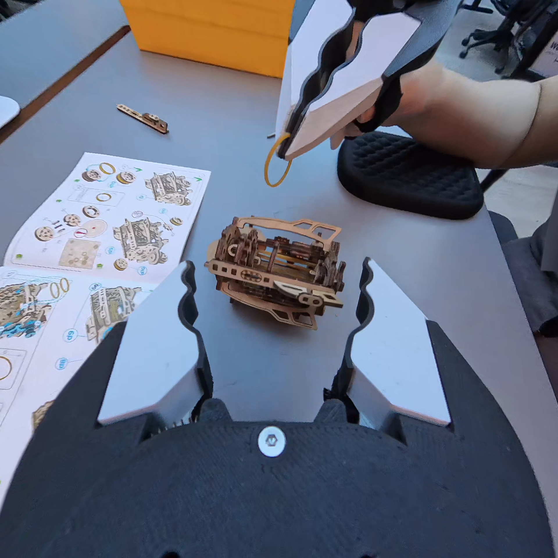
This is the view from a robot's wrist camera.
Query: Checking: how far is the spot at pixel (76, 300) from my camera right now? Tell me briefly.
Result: The spot at pixel (76, 300) is at a depth of 0.19 metres.
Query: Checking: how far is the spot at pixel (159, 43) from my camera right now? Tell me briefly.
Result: The spot at pixel (159, 43) is at a depth of 0.37 metres.
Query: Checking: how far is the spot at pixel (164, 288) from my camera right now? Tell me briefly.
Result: The spot at pixel (164, 288) is at a depth of 0.10 metres.
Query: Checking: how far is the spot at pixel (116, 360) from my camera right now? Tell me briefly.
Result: The spot at pixel (116, 360) is at a depth of 0.07 metres.
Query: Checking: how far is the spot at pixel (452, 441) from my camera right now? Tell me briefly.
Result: The spot at pixel (452, 441) is at a depth of 0.05 metres.
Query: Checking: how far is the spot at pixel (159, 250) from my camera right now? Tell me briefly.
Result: The spot at pixel (159, 250) is at a depth of 0.21 metres.
